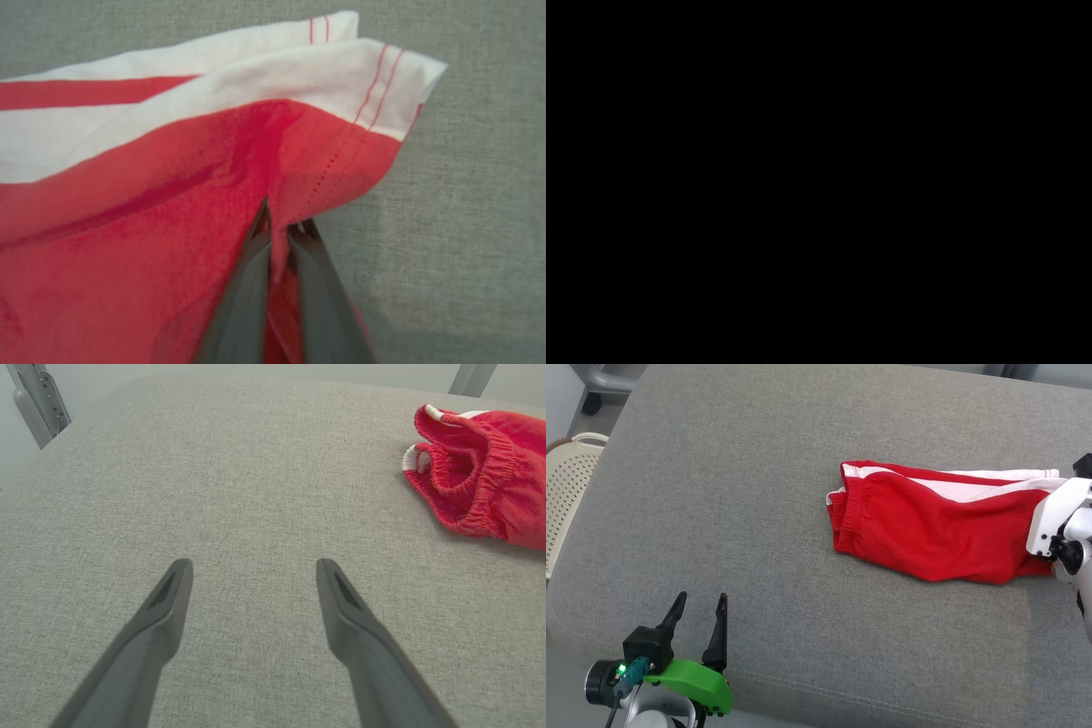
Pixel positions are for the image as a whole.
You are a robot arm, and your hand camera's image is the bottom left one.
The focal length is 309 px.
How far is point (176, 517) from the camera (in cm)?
23.7
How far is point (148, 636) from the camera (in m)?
0.075
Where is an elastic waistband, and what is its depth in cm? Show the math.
Position in the image: (479, 479)
Edges: (446, 526), (475, 420)
Span in pixels = √((475 − 446)² + (526 − 420)²) = 110 px
True span ≈ 7.4 cm
Depth = focal length × true span ÷ span in pixels = 309 × 7.4 ÷ 110 = 20.8 cm
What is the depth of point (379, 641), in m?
0.071
